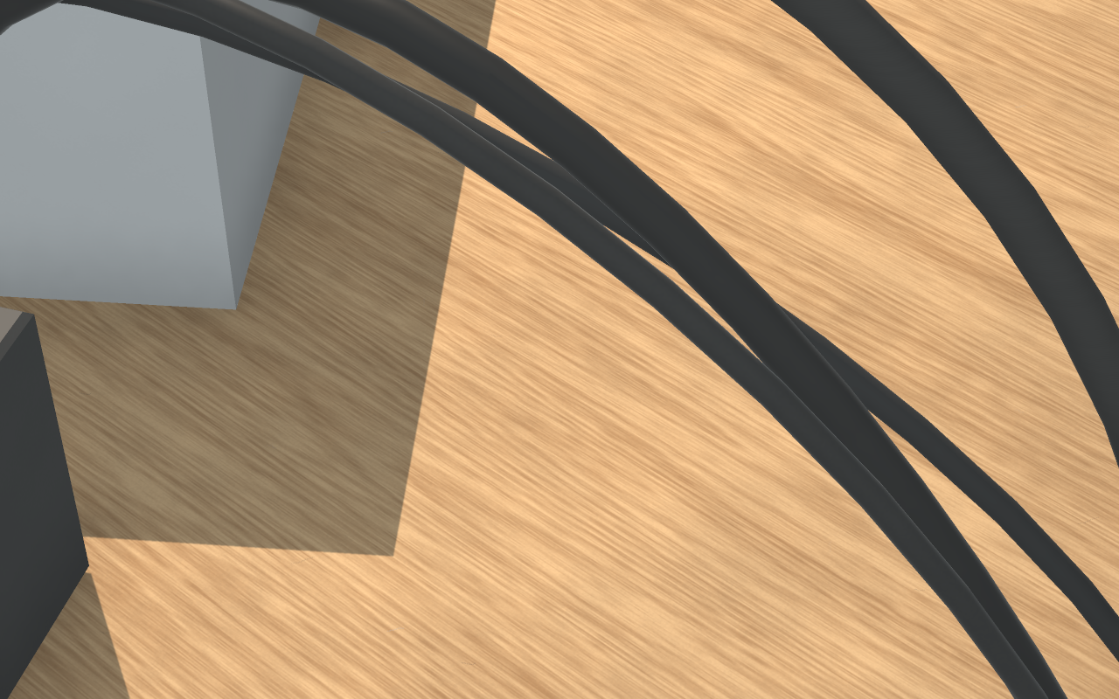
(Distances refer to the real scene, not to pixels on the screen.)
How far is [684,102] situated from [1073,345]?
40.2 centimetres

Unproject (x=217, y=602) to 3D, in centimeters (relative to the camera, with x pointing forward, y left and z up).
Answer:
(63.0, 10.0, -7.4)

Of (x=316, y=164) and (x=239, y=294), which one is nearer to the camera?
(x=239, y=294)

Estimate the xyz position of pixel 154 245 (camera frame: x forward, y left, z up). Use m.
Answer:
(0.708, 0.133, 0.034)

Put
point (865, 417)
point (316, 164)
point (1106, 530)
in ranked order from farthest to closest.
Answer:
1. point (316, 164)
2. point (1106, 530)
3. point (865, 417)

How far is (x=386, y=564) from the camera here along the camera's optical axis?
0.641 meters

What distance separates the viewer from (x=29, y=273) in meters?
0.721

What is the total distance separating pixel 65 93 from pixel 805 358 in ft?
1.134

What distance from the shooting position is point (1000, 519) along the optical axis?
18.12 inches

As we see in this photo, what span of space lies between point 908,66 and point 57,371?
15.30 inches

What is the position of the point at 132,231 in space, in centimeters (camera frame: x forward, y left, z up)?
(70.4, 13.9, 3.9)

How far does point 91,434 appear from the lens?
681 mm

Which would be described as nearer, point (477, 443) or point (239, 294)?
point (477, 443)

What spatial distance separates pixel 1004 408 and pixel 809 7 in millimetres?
331

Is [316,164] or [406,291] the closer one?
[406,291]

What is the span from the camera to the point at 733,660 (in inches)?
24.21

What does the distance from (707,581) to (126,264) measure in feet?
0.736

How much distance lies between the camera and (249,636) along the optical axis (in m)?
0.621

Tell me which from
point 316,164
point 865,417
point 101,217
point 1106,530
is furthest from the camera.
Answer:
point 316,164

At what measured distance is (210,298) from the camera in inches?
28.41

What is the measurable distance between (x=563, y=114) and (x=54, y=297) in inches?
14.97

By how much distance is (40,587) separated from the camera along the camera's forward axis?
1.995 ft

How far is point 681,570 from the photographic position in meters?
0.640
